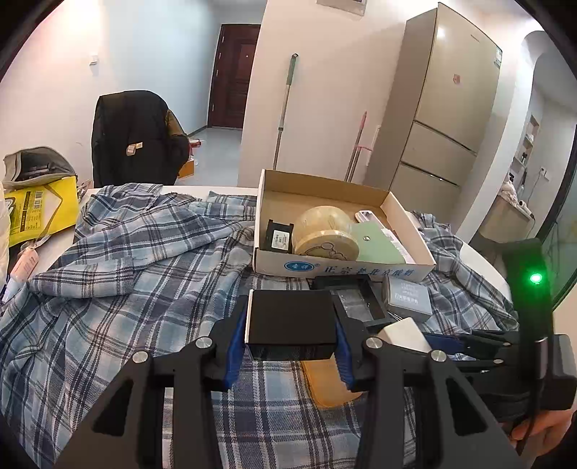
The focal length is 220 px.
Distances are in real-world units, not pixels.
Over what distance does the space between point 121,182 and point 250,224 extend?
1.241 m

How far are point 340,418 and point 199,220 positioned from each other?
27.8cm

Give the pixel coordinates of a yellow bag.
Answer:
[36,209]

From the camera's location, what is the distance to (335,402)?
0.136 meters

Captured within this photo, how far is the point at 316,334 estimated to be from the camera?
0.293ft

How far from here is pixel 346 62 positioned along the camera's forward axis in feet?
3.489

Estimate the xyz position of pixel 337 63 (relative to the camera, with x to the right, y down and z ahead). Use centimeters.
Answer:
(31.8, -118.5, 107.4)

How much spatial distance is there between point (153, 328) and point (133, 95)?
4.361ft

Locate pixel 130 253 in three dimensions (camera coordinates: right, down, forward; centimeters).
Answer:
(-18.5, 1.2, 21.1)

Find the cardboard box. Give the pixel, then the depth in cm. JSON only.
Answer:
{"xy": [343, 269], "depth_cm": 24.0}

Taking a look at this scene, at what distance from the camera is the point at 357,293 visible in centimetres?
24.7

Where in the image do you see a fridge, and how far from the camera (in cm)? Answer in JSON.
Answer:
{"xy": [444, 119], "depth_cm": 83.1}

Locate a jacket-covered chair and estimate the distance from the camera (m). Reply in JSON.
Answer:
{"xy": [133, 137], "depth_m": 0.920}

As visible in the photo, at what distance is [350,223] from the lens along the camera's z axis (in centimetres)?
22.3

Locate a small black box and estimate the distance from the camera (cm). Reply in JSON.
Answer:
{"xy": [290, 321], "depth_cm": 9.5}

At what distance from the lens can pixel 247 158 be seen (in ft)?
5.014

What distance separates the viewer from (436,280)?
28.7 centimetres

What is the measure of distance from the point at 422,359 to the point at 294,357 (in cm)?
5.8

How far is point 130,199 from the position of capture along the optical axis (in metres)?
0.284

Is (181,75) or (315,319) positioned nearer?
(315,319)

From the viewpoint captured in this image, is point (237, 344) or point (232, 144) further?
point (232, 144)

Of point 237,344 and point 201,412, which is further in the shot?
point 237,344
